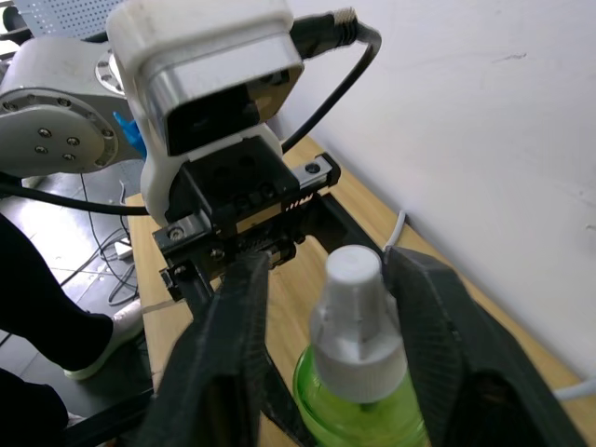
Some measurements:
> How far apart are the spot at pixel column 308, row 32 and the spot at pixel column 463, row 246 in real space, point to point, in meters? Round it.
0.31 m
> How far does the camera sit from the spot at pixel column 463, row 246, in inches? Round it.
14 in
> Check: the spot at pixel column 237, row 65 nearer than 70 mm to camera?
nope
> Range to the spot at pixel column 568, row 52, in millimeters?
205 mm
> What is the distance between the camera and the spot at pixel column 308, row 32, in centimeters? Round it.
11 cm
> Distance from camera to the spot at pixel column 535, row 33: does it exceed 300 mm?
nope
